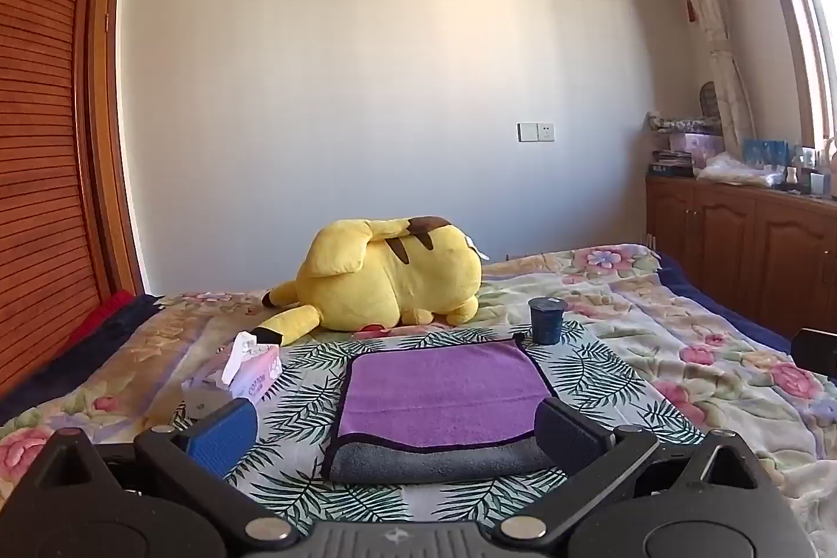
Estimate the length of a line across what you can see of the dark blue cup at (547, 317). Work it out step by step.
Actual size ≈ 8.0 cm
Endpoints: (547, 297), (547, 345)
Size in pixels = 345 - 297 = 48 px
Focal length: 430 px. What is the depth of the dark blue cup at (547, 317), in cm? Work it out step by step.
Distance from the camera = focal length · actual size / size in pixels = 430 · 8.0 / 48 = 71.7 cm
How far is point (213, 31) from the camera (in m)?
1.537
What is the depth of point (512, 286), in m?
1.048
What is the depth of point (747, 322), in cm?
70.3
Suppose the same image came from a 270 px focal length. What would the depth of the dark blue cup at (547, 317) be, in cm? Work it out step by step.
Distance from the camera = focal length · actual size / size in pixels = 270 · 8.0 / 48 = 45.0 cm
